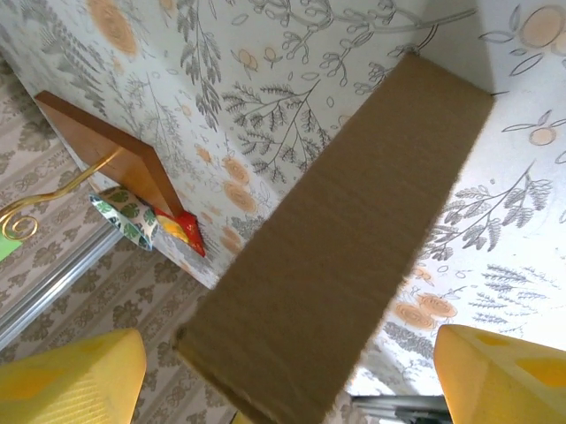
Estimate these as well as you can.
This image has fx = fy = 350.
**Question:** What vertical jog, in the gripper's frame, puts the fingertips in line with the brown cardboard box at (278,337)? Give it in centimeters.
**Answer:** up by 0.8

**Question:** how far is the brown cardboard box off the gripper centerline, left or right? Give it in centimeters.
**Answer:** left by 0.3

